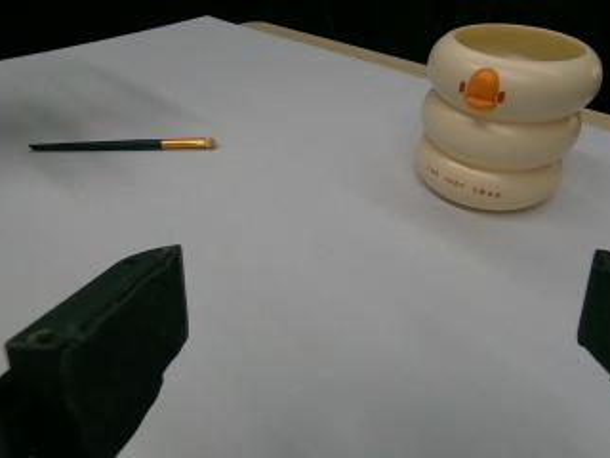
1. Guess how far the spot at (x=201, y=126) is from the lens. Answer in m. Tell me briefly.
In this image, the depth of the spot at (x=201, y=126) is roughly 0.384 m.
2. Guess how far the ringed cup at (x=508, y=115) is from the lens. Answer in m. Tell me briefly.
In this image, the depth of the ringed cup at (x=508, y=115) is roughly 0.224 m.
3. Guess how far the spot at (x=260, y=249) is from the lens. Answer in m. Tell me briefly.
In this image, the depth of the spot at (x=260, y=249) is roughly 0.255 m.
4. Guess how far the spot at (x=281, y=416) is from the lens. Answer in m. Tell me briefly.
In this image, the depth of the spot at (x=281, y=416) is roughly 0.175 m.
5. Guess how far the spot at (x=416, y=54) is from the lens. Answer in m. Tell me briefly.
In this image, the depth of the spot at (x=416, y=54) is roughly 1.418 m.
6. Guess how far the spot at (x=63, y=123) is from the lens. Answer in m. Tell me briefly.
In this image, the depth of the spot at (x=63, y=123) is roughly 0.400 m.
